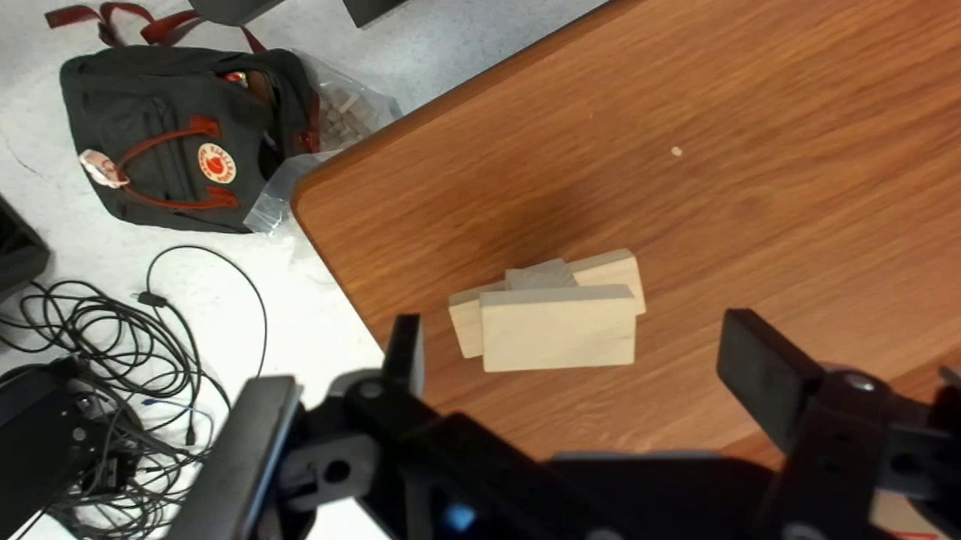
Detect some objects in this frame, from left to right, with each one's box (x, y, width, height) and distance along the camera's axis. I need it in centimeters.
1. black cable: [0, 245, 268, 295]; 106.3 cm
2. dark backpack: [61, 46, 258, 186]; 78.3 cm
3. clear plastic bag: [244, 51, 158, 183]; 92.2 cm
4. wooden block: [351, 99, 27, 26]; 92.5 cm
5. wooden block: [449, 281, 56, 77]; 24.2 cm
6. wooden block: [480, 285, 156, 87]; 20.6 cm
7. wooden block: [505, 258, 73, 32]; 24.8 cm
8. wooden block: [568, 249, 78, 66]; 24.3 cm

